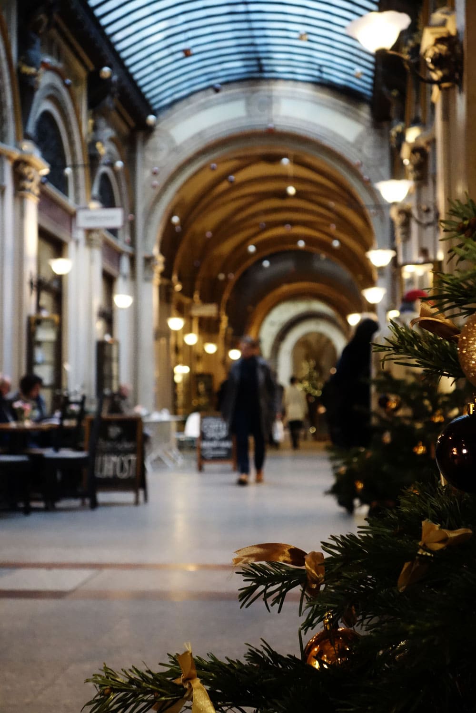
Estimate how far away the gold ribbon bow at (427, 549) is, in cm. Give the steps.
Endpoints: (397, 588), (471, 529)
True span ≈ 11.1 cm
Apparent span = √((471 − 397)² + (588 − 529)²) = 95 px
Focal length ≈ 810 px
Depth = focal length × true span / apparent span = 810 × 11.1 / 95 = 94.6 cm
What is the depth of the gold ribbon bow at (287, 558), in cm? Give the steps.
Endpoints: (235, 552), (324, 581)
True span ≈ 12.9 cm
Apparent span = √((324 − 235)² + (581 − 552)²) = 94 px
Depth = focal length × true span / apparent span = 810 × 12.9 / 94 = 111.2 cm
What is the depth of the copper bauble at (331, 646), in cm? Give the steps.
Endpoints: (307, 643), (356, 643)
True span ≈ 7.5 cm
Apparent span = 356 − 307 = 49 px
Depth = focal length × true span / apparent span = 810 × 7.5 / 49 = 124.0 cm
